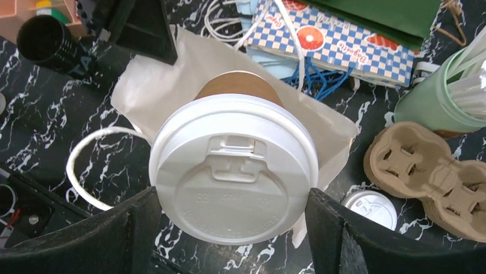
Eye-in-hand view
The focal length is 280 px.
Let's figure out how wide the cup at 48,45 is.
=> Approximately 7.6 cm
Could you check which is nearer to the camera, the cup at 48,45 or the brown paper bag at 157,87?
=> The brown paper bag
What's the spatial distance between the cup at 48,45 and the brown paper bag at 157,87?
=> Approximately 37.8 cm
